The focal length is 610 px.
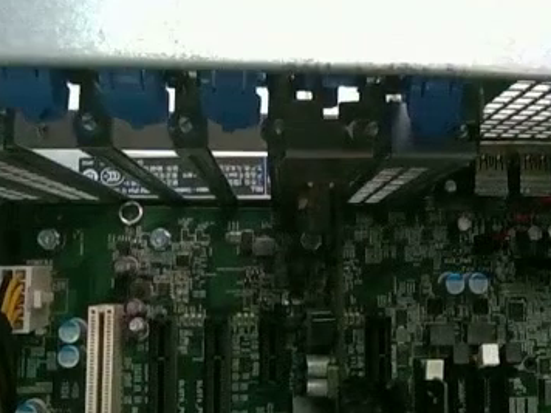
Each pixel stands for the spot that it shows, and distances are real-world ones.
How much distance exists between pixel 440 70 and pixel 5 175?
0.128 metres

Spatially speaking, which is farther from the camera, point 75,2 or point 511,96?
point 511,96

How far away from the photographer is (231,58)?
0.307 ft

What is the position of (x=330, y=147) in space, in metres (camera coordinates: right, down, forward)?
(0.012, -0.013, 0.134)

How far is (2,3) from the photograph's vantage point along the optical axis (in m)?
0.094

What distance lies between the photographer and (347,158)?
0.135 metres

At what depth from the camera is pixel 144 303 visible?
234mm

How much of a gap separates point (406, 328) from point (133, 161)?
13.3 cm

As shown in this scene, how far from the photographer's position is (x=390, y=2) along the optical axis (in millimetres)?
94

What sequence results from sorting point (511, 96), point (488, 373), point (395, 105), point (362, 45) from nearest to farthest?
point (362, 45), point (395, 105), point (511, 96), point (488, 373)

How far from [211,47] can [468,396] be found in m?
0.184

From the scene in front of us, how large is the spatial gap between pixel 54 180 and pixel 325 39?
116 mm

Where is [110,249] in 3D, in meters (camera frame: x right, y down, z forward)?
(-0.063, 0.017, 0.241)

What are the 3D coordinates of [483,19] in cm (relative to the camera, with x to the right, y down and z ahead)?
(3.3, -3.0, 9.4)

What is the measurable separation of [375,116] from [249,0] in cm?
4.8

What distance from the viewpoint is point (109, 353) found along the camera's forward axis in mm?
226

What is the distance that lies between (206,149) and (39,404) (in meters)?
0.146

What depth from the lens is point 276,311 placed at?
0.238 meters

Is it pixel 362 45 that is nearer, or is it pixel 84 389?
pixel 362 45

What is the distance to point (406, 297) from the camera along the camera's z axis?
0.781 ft

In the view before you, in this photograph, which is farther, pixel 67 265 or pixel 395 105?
pixel 67 265

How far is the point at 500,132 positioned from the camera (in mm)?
199

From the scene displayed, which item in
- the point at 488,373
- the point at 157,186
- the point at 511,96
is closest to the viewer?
the point at 511,96
